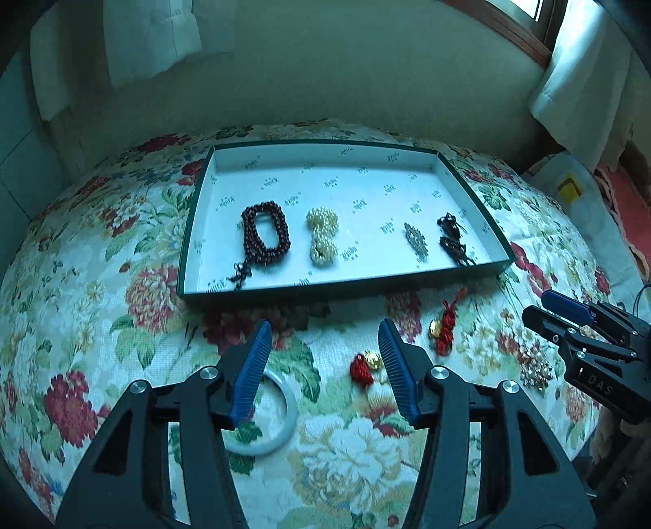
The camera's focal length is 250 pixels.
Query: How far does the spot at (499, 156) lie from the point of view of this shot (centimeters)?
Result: Approximately 61.1 cm.
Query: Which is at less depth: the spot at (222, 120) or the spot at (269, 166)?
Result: The spot at (269, 166).
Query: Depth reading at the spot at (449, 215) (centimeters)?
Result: Approximately 27.3 cm.
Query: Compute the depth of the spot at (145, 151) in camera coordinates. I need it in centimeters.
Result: Approximately 35.3 cm.
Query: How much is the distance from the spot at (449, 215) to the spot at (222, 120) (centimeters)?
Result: Approximately 46.6 cm.
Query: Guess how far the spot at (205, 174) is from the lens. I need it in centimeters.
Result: Approximately 24.7 cm.
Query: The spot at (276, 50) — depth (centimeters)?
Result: Approximately 34.6 cm.
